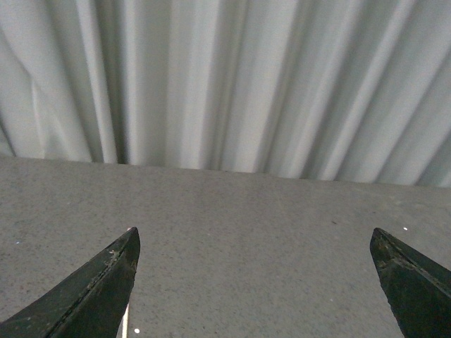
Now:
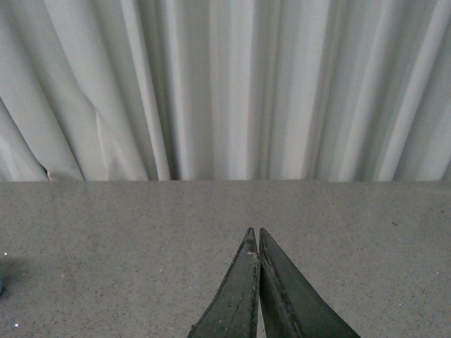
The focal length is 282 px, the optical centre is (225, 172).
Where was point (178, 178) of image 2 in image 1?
[126, 161]
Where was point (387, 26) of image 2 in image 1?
[347, 33]
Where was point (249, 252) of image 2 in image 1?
on the gripper
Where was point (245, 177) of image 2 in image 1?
[197, 166]
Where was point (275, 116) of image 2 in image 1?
[233, 107]
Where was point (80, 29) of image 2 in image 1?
out of view
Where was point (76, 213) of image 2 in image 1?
[2, 194]
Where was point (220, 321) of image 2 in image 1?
on the gripper
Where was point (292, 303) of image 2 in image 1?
on the gripper
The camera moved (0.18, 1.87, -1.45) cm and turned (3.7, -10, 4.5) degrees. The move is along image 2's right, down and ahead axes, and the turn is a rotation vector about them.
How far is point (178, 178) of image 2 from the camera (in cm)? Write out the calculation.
Match in image 1: (126, 161)
Lens distortion: small
With the camera's turn undone = (126, 161) rotated by (-3.7, 10, -4.5) degrees = (179, 185)
Shift in y = 185 - 178 = 7 px, too small to triangulate
Depth by eye ~ 70.5 cm
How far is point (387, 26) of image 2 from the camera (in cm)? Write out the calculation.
Match in image 1: (347, 33)
Lens distortion: small
With the camera's turn undone = (347, 33) rotated by (-3.7, 10, -4.5) degrees = (394, 32)
Shift in x = 394 - 387 = 7 px, too small to triangulate
Depth by eye ~ 51.0 cm
